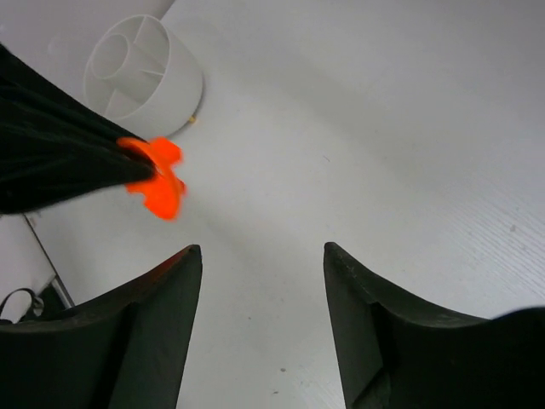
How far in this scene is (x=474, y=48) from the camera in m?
0.364

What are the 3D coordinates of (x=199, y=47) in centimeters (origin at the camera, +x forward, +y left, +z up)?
(51.6, 11.5, 24.6)

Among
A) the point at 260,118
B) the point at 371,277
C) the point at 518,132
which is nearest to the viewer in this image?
the point at 371,277

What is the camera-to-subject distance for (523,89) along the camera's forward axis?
1.115 ft

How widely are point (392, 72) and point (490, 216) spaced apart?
19.6 centimetres

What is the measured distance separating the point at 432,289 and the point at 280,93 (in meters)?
0.300

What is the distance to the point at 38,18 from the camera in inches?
18.14

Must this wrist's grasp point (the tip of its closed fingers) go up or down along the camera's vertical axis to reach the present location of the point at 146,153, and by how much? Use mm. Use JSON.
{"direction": "up", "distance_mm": 47}

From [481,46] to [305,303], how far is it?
1.129 feet

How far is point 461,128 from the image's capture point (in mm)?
356

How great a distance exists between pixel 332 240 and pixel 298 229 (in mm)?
44

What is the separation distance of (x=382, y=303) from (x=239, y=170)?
0.384m

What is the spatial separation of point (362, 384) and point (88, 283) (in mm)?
541

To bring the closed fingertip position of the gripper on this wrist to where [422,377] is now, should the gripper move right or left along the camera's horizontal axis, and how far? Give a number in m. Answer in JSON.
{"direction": "right", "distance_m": 0.031}

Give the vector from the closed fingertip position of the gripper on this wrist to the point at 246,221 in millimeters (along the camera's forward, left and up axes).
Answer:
(285, 30, 0)

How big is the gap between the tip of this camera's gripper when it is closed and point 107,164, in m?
0.090

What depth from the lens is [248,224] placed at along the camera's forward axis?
0.433 m

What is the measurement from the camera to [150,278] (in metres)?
0.103

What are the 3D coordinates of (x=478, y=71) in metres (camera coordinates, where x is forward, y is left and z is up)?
(0.359, -0.220, 0.146)

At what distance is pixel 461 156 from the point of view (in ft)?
1.151

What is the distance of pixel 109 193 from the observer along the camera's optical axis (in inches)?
21.12

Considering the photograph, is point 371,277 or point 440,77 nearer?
point 371,277

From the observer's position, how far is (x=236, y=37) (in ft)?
1.617

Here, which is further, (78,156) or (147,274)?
(78,156)

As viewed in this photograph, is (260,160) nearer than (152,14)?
Yes

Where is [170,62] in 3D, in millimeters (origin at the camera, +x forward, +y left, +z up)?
(409, 127, 176)

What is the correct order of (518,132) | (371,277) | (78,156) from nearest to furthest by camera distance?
1. (371,277)
2. (78,156)
3. (518,132)
